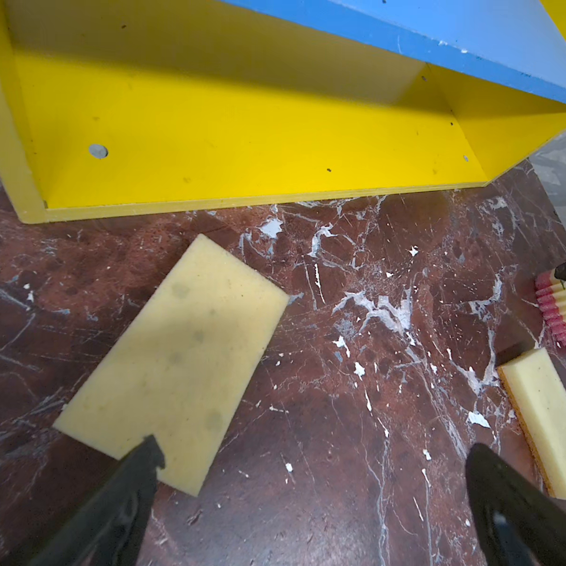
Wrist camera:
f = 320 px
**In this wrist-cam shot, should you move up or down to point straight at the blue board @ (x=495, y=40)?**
up

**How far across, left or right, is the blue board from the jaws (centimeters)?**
right: 13.3 cm

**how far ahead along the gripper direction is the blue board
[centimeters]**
20.6 cm

